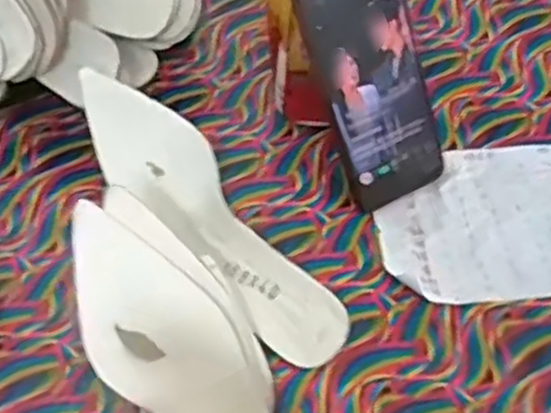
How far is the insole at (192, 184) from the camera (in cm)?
47.2
